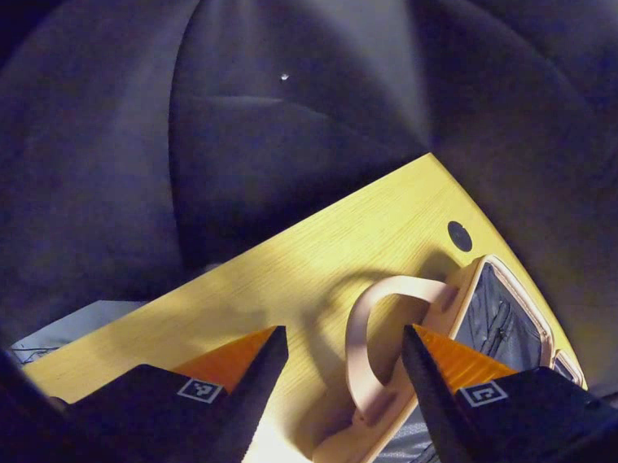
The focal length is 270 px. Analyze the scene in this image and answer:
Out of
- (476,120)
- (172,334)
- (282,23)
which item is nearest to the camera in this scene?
(172,334)

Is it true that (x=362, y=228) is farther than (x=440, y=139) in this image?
No

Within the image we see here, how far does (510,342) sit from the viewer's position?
0.598 ft

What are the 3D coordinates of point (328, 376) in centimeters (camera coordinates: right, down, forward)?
(1.0, 12.0, 16.2)

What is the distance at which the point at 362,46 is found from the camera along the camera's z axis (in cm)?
26.8

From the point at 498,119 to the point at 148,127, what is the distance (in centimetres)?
46.7

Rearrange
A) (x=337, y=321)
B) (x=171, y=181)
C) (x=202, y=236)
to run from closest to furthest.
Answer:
(x=337, y=321)
(x=171, y=181)
(x=202, y=236)

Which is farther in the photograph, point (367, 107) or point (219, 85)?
point (367, 107)

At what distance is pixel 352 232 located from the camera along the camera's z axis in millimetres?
242

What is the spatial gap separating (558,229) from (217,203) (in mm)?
567

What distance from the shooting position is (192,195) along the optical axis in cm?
39.3

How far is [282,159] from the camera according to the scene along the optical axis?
1.361ft

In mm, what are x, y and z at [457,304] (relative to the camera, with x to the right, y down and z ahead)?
(109, 66, 167)

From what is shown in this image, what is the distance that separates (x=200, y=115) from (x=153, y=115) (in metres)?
0.073

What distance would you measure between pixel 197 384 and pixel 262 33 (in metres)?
0.391

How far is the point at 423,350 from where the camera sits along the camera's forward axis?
0.108 metres

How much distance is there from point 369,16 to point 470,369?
415 mm

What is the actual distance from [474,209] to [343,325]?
0.344m

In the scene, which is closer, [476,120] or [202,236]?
[476,120]

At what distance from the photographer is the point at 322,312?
189 millimetres

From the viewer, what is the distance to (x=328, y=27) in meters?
0.242

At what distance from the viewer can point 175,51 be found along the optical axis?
20.8cm

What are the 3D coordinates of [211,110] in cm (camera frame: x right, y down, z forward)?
(-14.5, -18.9, 31.5)
